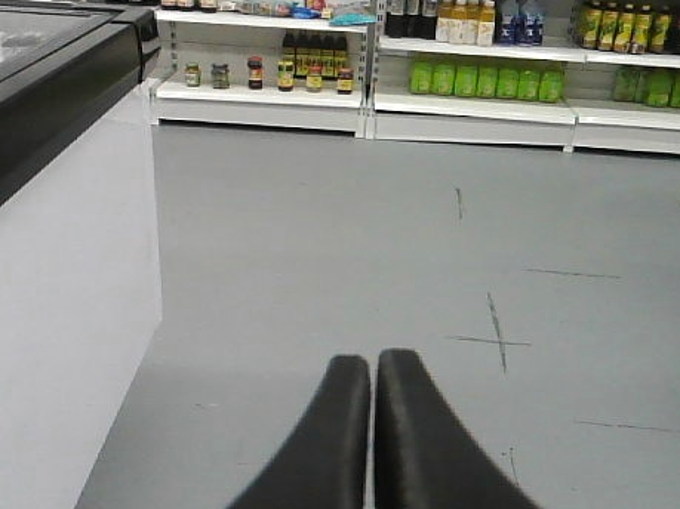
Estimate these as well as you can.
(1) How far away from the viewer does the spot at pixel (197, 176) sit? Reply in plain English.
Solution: Seen from the camera, the spot at pixel (197, 176) lies at a depth of 269 cm.
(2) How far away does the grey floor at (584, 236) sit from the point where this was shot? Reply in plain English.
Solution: The grey floor at (584, 236) sits 240 cm from the camera.
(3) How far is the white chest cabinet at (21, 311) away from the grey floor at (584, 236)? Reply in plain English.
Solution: Between the white chest cabinet at (21, 311) and the grey floor at (584, 236), the distance is 204 cm.
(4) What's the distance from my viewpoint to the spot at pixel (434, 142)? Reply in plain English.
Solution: From the lens, the spot at pixel (434, 142) is about 318 cm away.
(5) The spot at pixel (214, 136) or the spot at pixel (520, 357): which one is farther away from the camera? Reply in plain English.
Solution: Ranking the spot at pixel (214, 136) and the spot at pixel (520, 357) by depth, the farther comes out as the spot at pixel (214, 136).
